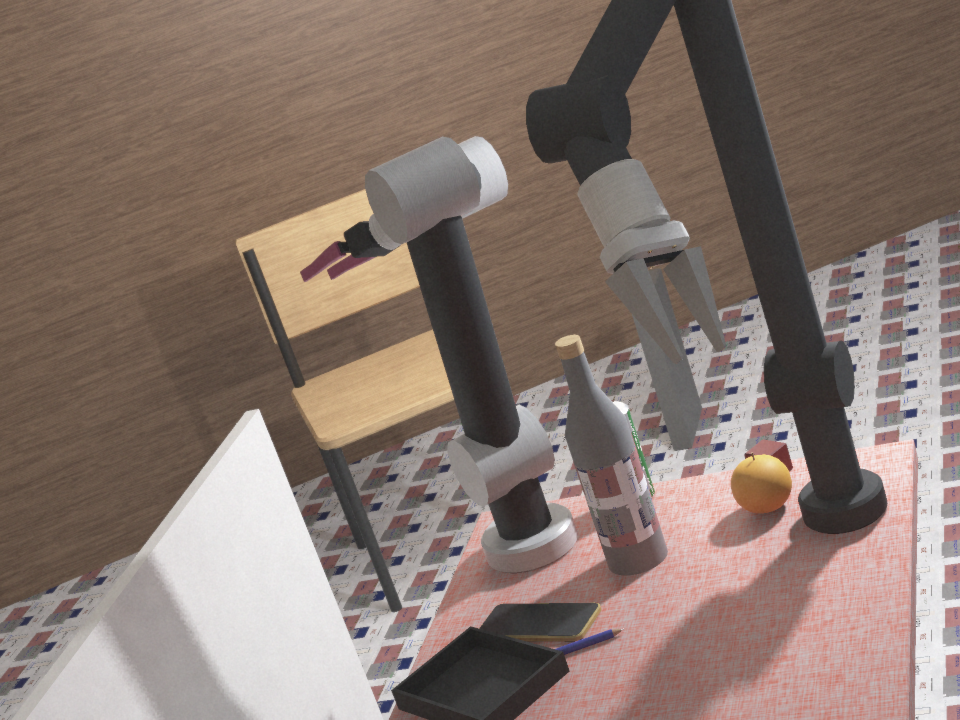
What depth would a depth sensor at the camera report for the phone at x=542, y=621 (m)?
2.04
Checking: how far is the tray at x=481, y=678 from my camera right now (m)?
1.97
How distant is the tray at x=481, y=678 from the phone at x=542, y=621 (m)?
0.11
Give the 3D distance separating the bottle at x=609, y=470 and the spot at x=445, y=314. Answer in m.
0.27
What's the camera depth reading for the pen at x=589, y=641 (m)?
1.96
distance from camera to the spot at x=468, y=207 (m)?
2.01
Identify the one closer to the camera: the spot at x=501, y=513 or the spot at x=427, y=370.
spot at x=501, y=513
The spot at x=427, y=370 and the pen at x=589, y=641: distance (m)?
2.06
